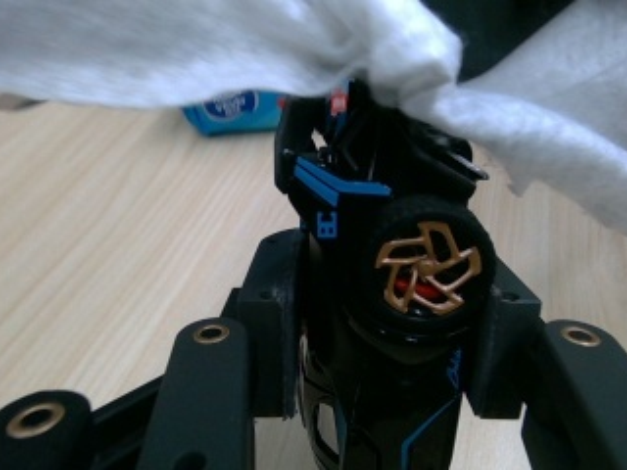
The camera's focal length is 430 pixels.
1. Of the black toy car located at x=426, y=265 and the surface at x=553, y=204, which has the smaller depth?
black toy car located at x=426, y=265
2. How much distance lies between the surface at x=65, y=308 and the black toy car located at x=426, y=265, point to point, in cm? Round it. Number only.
22
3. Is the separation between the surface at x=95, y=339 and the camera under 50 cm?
Yes.
